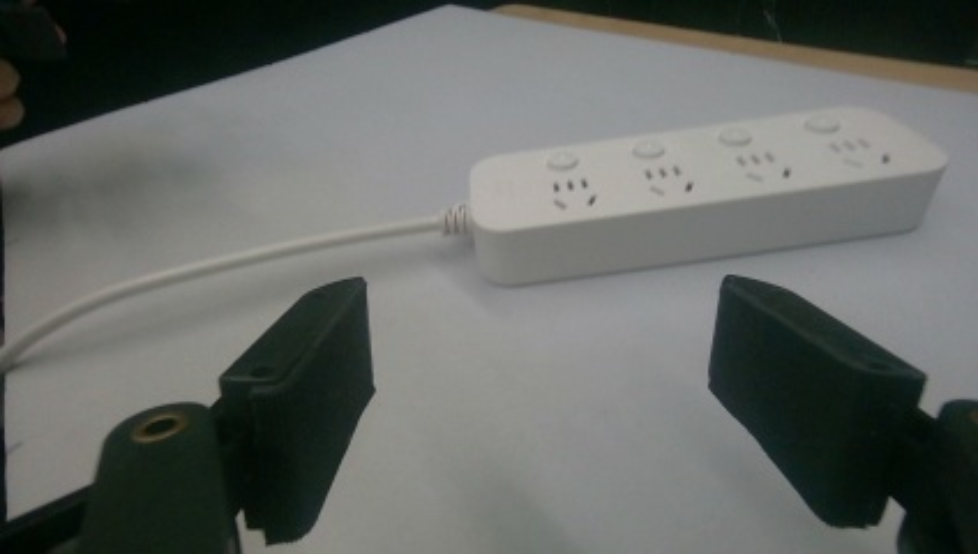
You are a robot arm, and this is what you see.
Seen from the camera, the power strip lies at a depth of 205 mm.
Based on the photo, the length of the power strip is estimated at 196 mm.
